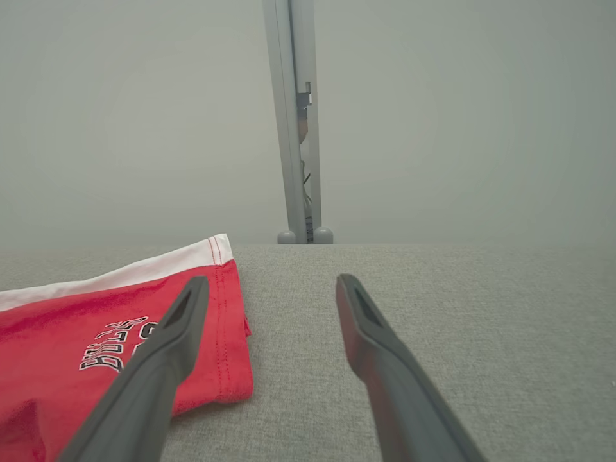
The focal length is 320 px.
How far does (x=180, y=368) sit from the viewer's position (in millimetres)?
74

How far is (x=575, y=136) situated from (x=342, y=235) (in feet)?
1.27

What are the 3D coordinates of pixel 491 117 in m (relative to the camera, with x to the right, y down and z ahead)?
(0.280, -0.173, 0.530)

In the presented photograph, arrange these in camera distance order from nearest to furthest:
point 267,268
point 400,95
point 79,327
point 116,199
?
point 79,327 < point 267,268 < point 400,95 < point 116,199

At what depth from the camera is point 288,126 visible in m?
0.57

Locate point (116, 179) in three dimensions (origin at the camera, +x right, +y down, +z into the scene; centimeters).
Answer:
(-40.0, -11.0, 62.6)

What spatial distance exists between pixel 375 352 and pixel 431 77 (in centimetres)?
53.7

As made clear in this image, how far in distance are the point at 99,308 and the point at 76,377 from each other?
0.07 m

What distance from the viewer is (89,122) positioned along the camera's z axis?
578mm

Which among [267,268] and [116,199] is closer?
[267,268]

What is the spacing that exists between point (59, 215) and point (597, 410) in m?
0.90

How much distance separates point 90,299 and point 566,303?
35.0 cm

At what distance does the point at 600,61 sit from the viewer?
1.581 ft

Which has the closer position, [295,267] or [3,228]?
[295,267]

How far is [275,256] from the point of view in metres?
0.32

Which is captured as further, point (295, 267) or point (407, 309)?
point (295, 267)

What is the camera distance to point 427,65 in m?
0.51

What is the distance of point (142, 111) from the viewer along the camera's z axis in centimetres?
56.3

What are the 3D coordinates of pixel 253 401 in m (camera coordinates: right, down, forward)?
(-0.030, 0.095, 0.168)

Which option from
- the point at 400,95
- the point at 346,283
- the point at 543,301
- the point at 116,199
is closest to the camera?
the point at 346,283

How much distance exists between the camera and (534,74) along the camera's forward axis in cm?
49.9

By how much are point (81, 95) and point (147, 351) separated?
68.4 cm

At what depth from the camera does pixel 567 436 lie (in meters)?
0.15
